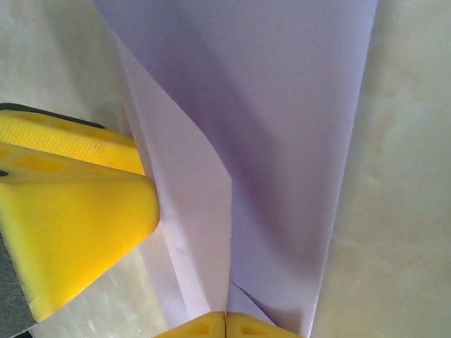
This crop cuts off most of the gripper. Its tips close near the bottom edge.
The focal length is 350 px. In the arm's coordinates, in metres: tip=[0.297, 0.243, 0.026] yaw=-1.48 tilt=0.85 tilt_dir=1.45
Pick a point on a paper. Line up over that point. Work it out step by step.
Paper: at (261, 65)
Going straight down, the gripper lands at: (259, 310)
Offset right in the image ~ 0.000 m
Offset up in the image ~ 0.068 m
Image right, in the arm's axes = (cos(yaw), sin(yaw)) = (cos(-1.48), sin(-1.48)) = (0.091, -0.996)
Image up, in the arm's axes = (-sin(yaw), cos(yaw)) = (0.996, 0.091)
Move = offset right * image right + offset up * image up = 0.000 * (0.091, -0.996) + 0.068 * (0.996, 0.091) = (0.068, 0.006) m
Target = tip + move = (0.297, 0.243) + (0.068, 0.006) = (0.365, 0.249) m
Length of the move = sqrt(0.068**2 + 0.006**2) = 0.068 m
Lined up to begin with (within 0.02 m)? 0.068 >= 0.02, so no
